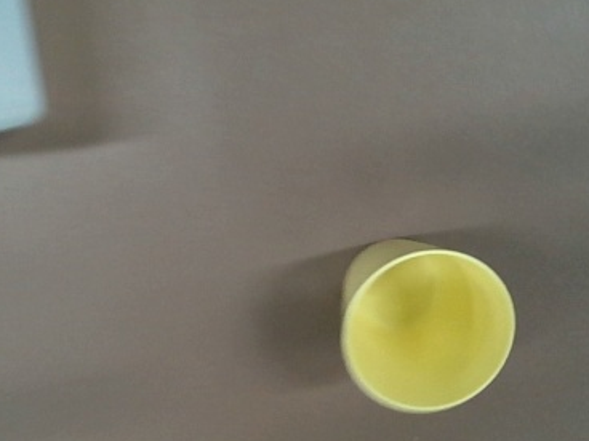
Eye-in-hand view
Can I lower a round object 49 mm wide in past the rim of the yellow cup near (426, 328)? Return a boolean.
true
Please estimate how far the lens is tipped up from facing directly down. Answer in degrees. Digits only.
9
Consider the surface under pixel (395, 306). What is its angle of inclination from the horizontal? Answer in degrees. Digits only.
5
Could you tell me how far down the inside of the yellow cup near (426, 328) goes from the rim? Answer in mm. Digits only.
79
